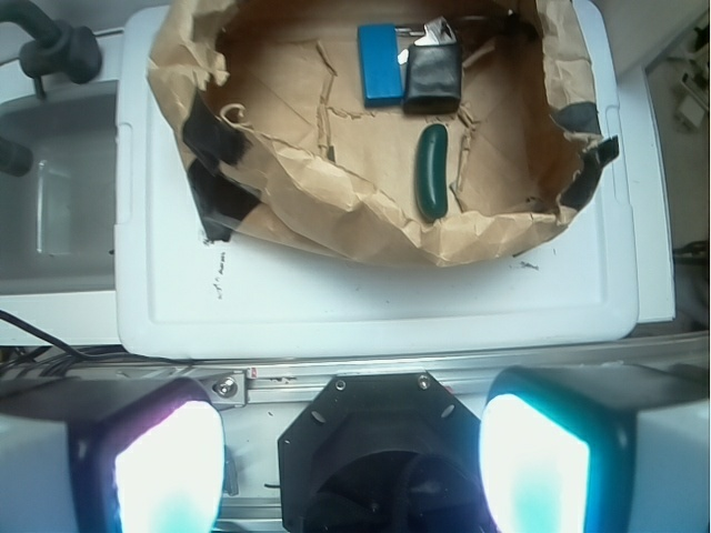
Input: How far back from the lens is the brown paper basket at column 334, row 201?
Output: around 189mm
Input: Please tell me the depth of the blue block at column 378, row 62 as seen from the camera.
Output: around 281mm
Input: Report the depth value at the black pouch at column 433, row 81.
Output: around 270mm
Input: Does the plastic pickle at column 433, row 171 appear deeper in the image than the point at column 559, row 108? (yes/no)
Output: yes
